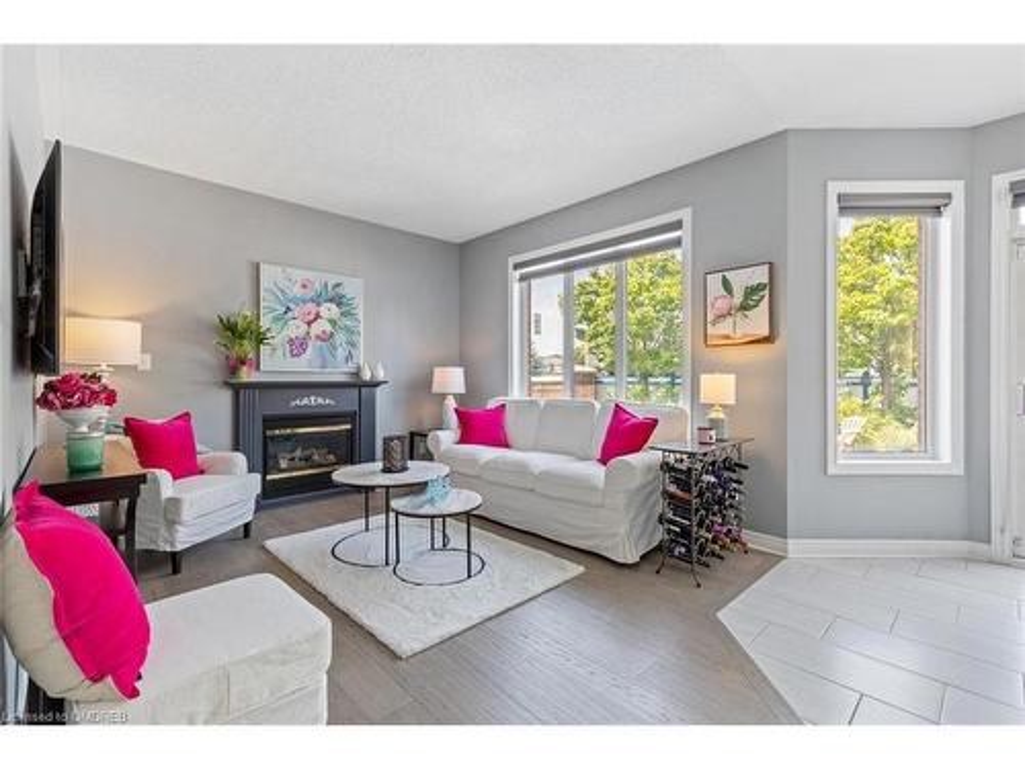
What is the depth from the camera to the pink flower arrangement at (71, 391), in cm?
184.2
